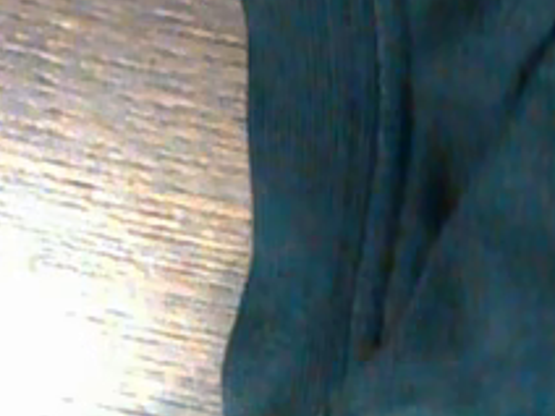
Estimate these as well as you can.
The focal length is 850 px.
The spot at (37,398) vs the spot at (480,330), which is nearer the lens?
The spot at (480,330)

Nearer to camera: the spot at (61,262), or the spot at (462,126)?
The spot at (462,126)

The spot at (223,187) and the spot at (103,304): distance? Roughly is fine.
Approx. 3cm

Give me the depth of the spot at (103,304). Roughly is fine.
Approx. 13cm

Straight-line distance, the spot at (462,126) to the spot at (61,262)? Roughly is fine.
Approx. 6cm

Is the spot at (223,187) out past 6.4cm from the camera? True or false?
True

I want to know how far the spot at (37,398) is from the spot at (480,330). Roughly is fine.
Approx. 7cm

What distance is the spot at (375,328) from the camera at? Roughly is fine.
Approx. 12cm

